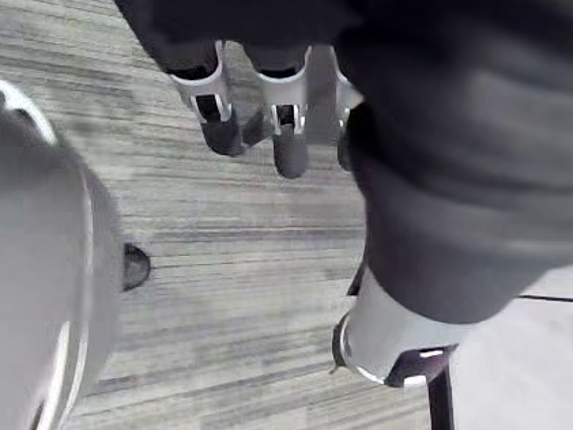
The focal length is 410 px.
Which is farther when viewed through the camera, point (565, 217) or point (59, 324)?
point (59, 324)

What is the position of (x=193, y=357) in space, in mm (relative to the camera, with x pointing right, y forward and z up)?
(-128, 601, -202)

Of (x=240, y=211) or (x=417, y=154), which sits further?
(x=240, y=211)

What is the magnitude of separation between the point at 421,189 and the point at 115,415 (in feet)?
2.020

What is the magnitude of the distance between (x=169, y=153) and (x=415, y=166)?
587 millimetres

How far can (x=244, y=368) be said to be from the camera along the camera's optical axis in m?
0.629

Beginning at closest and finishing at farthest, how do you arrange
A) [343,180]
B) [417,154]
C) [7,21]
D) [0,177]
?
[417,154]
[0,177]
[7,21]
[343,180]

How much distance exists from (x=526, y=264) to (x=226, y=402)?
2.060ft

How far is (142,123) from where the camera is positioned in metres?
0.598

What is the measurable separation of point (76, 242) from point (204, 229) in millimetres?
461

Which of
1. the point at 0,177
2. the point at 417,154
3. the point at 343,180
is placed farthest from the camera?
the point at 343,180

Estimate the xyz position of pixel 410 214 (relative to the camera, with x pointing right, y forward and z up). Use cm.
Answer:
(1.9, 6.0, 0.0)

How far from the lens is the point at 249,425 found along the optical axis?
2.054 feet

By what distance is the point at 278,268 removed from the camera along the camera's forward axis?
66.0 centimetres

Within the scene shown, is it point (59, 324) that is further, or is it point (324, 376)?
point (324, 376)

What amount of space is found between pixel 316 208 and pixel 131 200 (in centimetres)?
28.1

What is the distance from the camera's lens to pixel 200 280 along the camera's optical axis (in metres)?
0.611

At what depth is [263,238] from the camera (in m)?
0.654

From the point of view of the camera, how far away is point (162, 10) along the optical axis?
7.7 cm

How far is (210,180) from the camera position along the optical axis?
629 millimetres

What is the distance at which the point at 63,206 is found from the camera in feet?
0.509

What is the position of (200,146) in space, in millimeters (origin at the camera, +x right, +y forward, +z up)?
(-123, 628, 100)

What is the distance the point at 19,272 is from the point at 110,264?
0.069 meters
